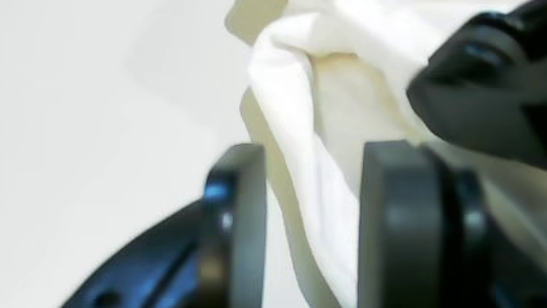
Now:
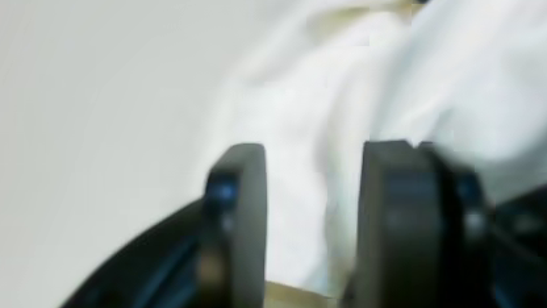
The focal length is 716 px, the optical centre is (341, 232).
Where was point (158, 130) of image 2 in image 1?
out of view
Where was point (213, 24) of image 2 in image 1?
out of view
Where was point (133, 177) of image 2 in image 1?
out of view
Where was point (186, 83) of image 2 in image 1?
out of view
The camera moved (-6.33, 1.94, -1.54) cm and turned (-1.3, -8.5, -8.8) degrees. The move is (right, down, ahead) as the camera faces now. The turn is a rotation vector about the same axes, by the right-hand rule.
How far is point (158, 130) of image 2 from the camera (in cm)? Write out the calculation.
In image 1: out of view, so can't triangulate
Depth ≈ 23.5 cm
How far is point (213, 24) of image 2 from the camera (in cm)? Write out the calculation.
In image 1: out of view, so can't triangulate
Depth ≈ 26.1 cm
